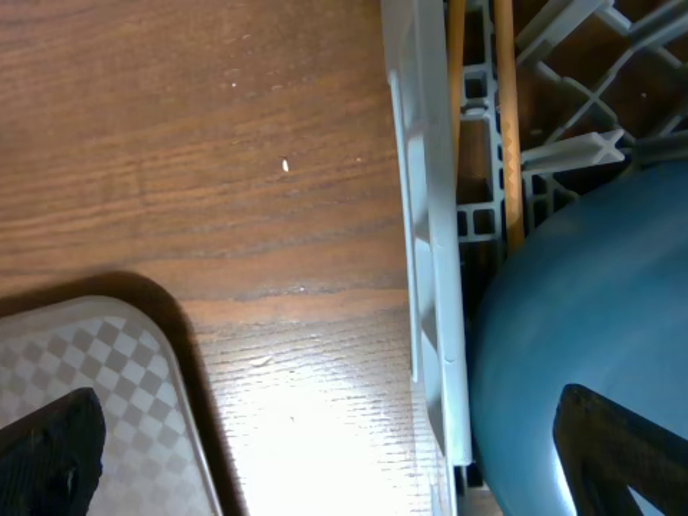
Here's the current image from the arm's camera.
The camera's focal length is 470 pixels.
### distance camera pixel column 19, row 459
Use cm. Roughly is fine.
About 7 cm.

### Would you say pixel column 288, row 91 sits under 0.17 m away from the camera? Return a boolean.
False

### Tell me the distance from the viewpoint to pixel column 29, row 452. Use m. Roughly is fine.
About 0.07 m.

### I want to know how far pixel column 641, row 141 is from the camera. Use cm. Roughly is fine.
About 22 cm.

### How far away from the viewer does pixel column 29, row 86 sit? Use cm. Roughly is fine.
About 26 cm.

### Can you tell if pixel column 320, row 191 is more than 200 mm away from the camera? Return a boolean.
True

